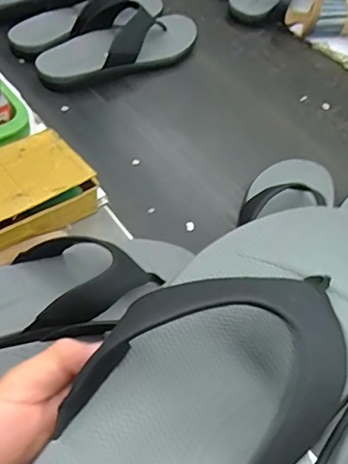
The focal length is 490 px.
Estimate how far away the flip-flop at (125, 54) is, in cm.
76.8
